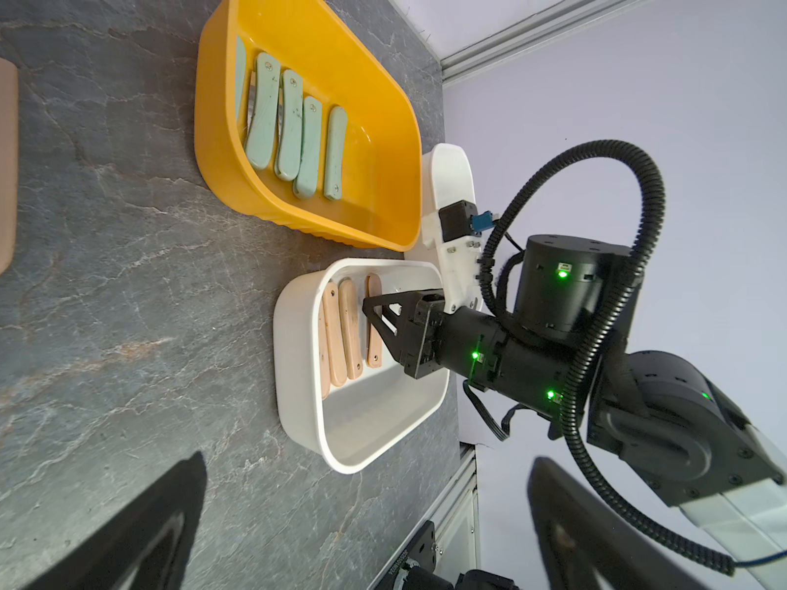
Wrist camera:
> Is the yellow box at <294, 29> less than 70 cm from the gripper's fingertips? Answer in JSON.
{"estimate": true}
